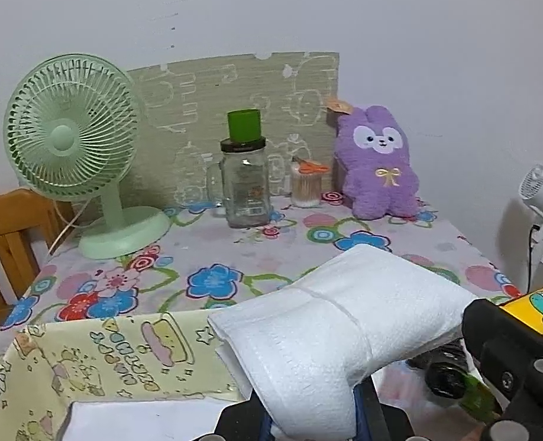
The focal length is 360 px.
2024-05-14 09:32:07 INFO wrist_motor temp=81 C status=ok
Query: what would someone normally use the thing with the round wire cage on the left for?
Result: It's a fan, used to blow air and cool people down.
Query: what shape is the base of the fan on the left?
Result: round, like a disc
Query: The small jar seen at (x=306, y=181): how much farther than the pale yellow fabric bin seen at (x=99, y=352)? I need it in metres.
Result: 0.390
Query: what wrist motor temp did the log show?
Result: The log shows the wrist motor at 81 C.
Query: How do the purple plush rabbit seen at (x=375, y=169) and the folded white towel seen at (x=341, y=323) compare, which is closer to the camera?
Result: folded white towel
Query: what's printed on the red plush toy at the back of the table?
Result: The plush is purple, not red.
